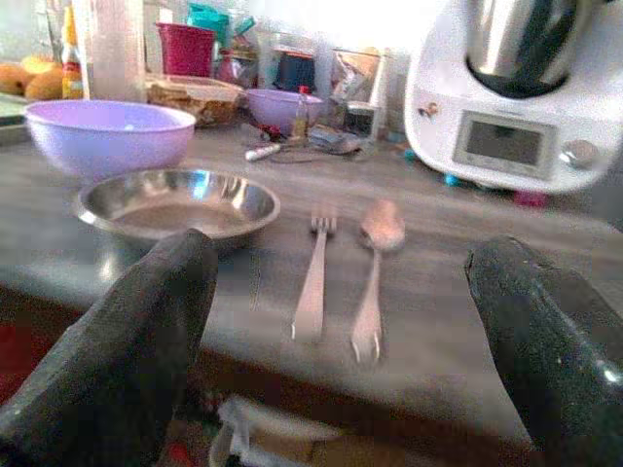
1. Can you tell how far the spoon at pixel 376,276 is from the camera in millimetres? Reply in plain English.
Seen from the camera, the spoon at pixel 376,276 lies at a depth of 280mm.
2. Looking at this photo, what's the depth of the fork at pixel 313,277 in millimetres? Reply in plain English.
In camera coordinates, the fork at pixel 313,277 has a depth of 261mm.
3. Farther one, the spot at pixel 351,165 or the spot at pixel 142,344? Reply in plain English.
Of the pair the spot at pixel 351,165 and the spot at pixel 142,344, the one farther out is the spot at pixel 351,165.
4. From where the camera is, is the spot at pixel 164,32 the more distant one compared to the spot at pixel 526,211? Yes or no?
Yes.
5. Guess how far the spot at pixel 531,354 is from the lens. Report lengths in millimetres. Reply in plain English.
Measured from the camera, the spot at pixel 531,354 is 71mm away.
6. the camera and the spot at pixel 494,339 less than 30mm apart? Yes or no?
No.
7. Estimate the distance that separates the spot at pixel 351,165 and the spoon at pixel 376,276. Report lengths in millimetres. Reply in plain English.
The actual distance between the spot at pixel 351,165 and the spoon at pixel 376,276 is close to 303mm.
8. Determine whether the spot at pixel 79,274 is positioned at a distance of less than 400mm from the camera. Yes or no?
Yes.
